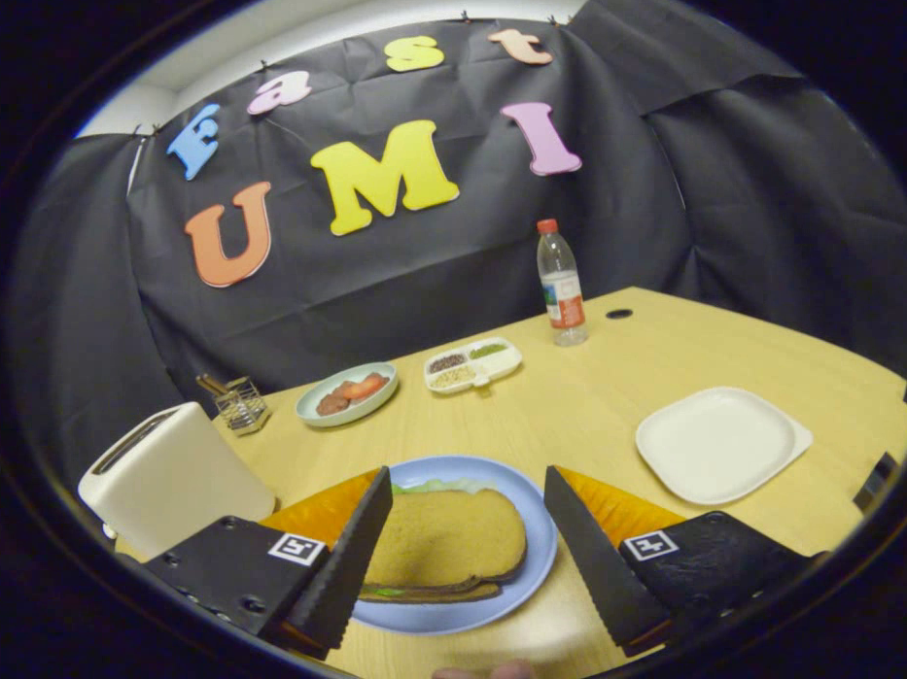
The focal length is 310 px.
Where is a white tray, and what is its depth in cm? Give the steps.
Location: (491, 366)
Opposite edges: (425, 381), (517, 350)
Span in pixels = sqrt((517 - 425)**2 + (381 - 350)**2) = 97 px
True span ~ 16.1 cm
Depth = focal length * true span / span in pixels = 310 * 16.1 / 97 = 51.5 cm
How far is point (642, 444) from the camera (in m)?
0.230
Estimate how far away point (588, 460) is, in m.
0.249
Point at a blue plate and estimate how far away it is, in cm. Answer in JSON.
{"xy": [473, 468], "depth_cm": 24.5}
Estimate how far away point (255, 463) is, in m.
0.346
